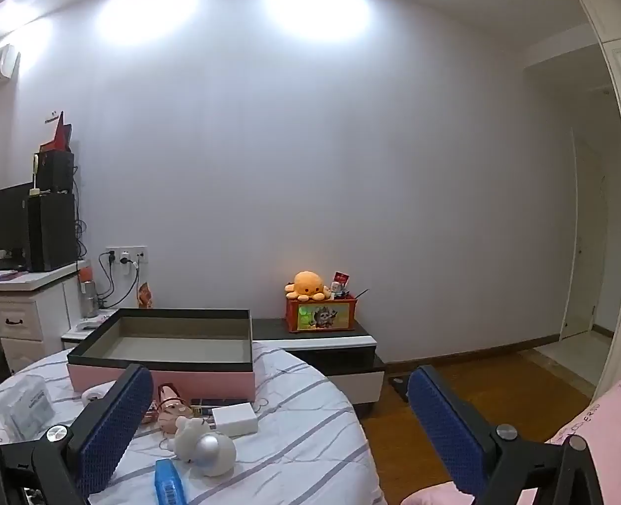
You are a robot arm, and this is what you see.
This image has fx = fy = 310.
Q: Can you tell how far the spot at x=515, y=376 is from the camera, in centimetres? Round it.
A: about 167 cm
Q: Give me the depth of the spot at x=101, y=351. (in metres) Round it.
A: about 0.42 m
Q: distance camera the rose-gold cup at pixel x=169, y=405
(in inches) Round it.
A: about 11 in
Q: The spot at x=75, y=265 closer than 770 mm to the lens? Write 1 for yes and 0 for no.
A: 0
